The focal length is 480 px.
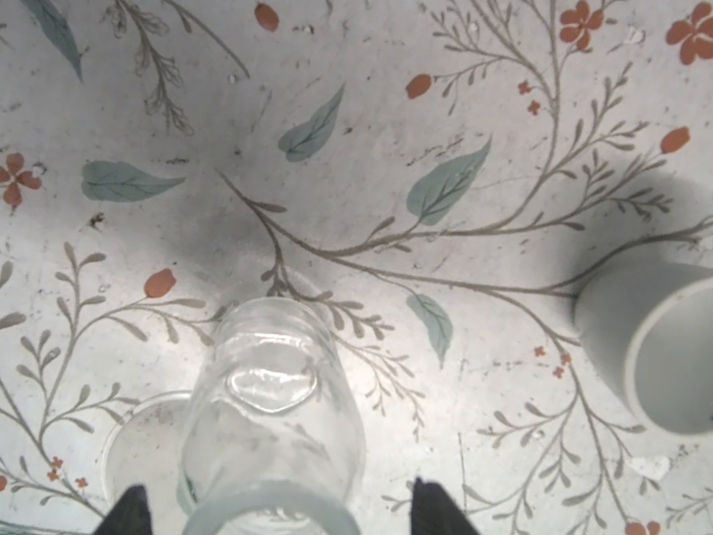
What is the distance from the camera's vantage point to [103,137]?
137 millimetres

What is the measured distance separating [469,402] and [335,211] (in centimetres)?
8.0

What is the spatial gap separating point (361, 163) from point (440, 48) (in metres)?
0.04

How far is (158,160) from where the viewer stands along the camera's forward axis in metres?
0.14

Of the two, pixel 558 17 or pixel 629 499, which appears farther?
pixel 629 499

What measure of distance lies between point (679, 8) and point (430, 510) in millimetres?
155

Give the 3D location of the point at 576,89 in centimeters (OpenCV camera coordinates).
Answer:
(6.6, -5.2, 15.9)

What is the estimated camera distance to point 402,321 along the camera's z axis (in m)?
0.17

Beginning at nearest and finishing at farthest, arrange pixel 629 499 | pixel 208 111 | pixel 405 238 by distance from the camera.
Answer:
pixel 208 111 → pixel 405 238 → pixel 629 499

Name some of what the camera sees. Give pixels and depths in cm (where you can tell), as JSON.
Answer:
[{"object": "small clear glass bottle", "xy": [273, 446]}, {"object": "small white dish", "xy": [688, 357], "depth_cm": 16.6}]

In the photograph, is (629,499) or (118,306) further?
(629,499)

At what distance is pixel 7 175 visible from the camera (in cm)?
13.5

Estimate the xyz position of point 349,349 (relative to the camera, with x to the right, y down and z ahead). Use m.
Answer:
(-0.004, 0.026, 0.169)

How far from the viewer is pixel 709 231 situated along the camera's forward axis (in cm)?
17.9

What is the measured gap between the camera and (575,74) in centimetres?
15.8

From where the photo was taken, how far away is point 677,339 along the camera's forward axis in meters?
0.17

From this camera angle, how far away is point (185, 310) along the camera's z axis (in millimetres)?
156

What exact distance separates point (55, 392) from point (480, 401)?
14.8 centimetres
